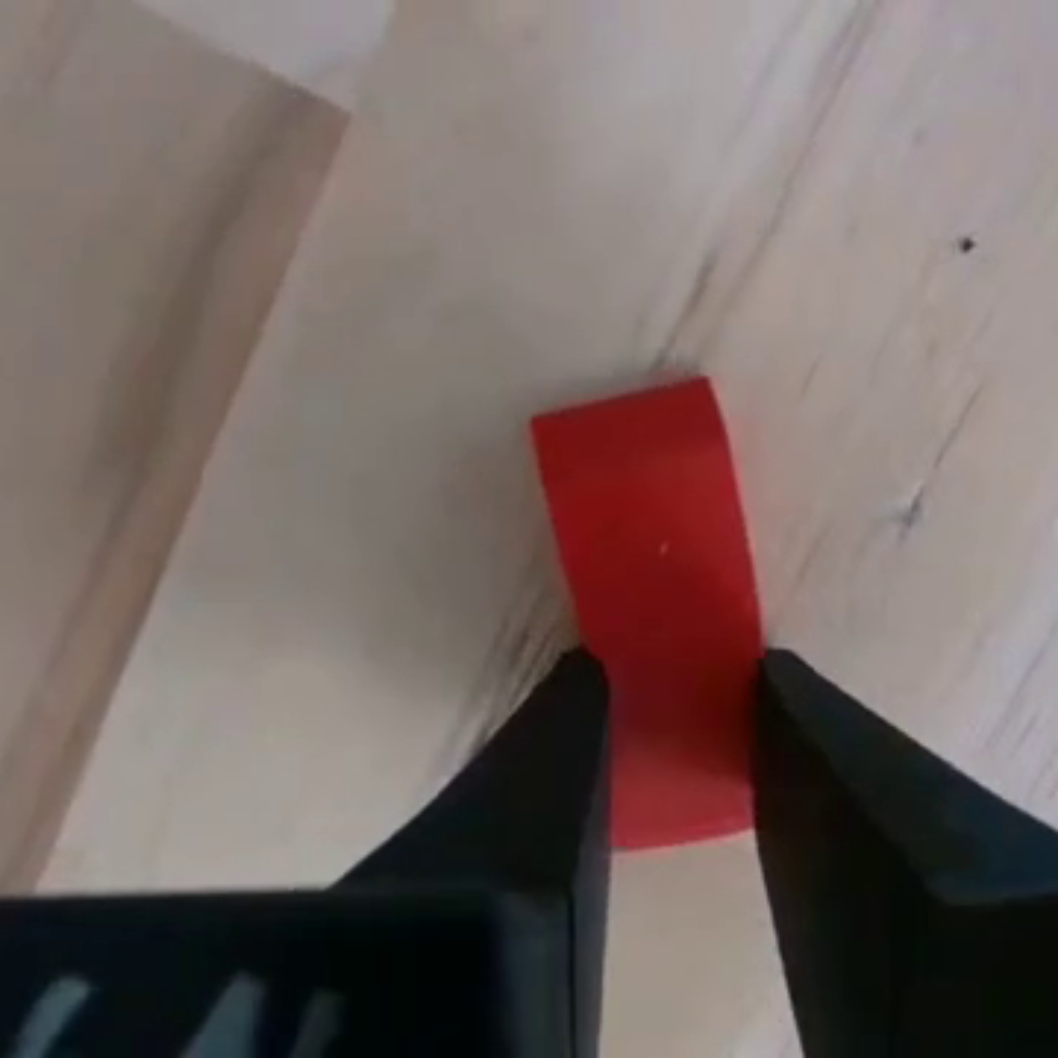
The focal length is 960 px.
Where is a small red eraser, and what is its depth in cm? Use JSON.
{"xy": [633, 451], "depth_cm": 8.9}
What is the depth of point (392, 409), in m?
0.090
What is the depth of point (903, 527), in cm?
9.4
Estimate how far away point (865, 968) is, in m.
0.068
